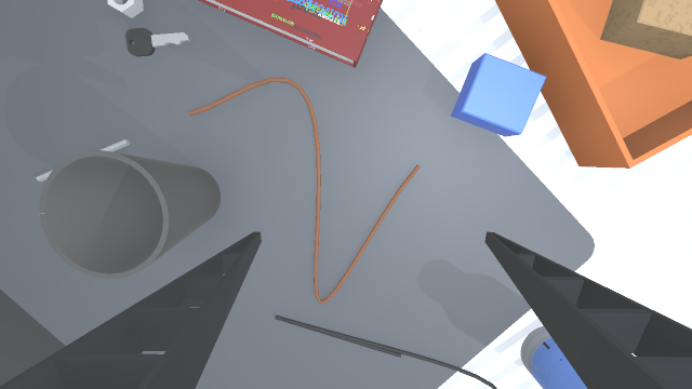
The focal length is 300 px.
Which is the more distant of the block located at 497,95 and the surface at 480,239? Of the block located at 497,95 and the surface at 480,239, the one sitting further away is the surface at 480,239.
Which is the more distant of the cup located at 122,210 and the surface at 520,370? Of the cup located at 122,210 and the surface at 520,370, the one sitting further away is the surface at 520,370.
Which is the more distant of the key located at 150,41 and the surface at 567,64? Of the key located at 150,41 and the surface at 567,64, the one sitting further away is the key located at 150,41.
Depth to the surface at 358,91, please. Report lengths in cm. The range from the camera to the surface at 358,91 is 22.9 cm.
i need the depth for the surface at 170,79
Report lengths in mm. The estimated depth of the surface at 170,79 from the camera is 230 mm.
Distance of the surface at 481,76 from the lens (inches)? The surface at 481,76 has a depth from the camera of 8.0 in.
